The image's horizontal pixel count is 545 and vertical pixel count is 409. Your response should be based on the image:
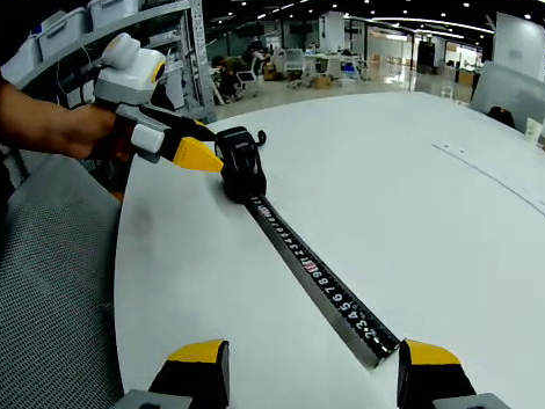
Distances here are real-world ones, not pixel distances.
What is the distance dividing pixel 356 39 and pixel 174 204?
611.7 centimetres

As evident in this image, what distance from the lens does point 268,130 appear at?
532mm

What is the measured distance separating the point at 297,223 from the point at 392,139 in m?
0.30

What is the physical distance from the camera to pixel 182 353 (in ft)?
0.28

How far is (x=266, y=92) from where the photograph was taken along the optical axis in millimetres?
4124

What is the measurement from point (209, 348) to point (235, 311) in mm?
106

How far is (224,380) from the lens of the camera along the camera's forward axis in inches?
3.07

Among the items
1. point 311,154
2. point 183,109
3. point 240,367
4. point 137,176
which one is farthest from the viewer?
point 183,109

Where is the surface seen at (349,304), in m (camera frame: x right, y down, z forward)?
(0.058, 0.077, 0.170)

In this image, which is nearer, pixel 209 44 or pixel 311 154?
pixel 311 154

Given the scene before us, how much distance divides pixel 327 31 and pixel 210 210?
6120 mm

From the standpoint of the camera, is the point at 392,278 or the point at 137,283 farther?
the point at 137,283

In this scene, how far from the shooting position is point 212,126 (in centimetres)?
64.6

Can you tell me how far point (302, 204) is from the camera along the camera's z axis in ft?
0.97

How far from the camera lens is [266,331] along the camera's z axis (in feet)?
0.57

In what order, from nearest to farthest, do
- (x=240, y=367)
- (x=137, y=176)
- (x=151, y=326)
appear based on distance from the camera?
(x=240, y=367) < (x=151, y=326) < (x=137, y=176)

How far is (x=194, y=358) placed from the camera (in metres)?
0.08

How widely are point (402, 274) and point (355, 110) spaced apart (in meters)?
0.54

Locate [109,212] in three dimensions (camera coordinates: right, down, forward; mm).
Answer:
(-281, 8, 354)

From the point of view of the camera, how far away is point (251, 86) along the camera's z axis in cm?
436.9

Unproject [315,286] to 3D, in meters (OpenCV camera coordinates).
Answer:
(0.034, 0.067, 0.189)

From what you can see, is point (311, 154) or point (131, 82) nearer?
point (131, 82)

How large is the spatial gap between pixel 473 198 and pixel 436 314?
8.40 inches
